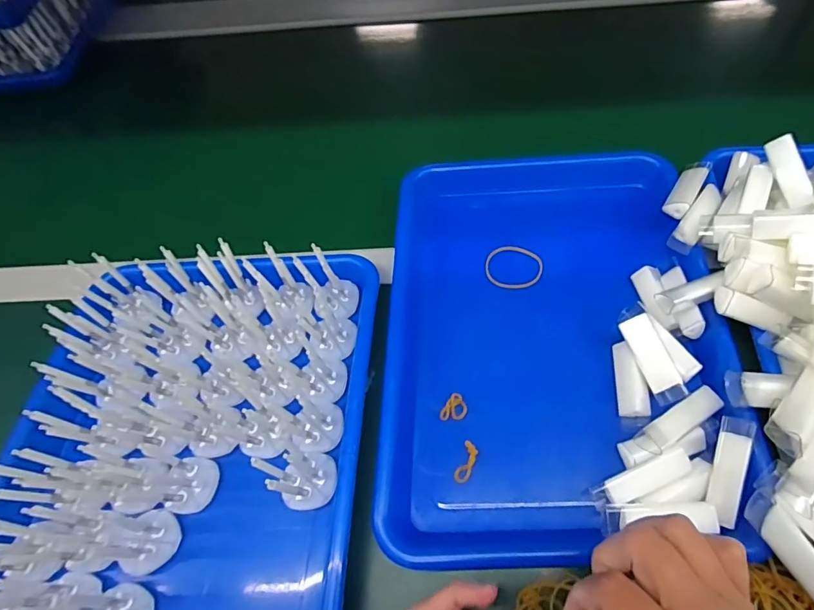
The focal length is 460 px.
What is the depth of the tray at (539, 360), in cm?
36.4
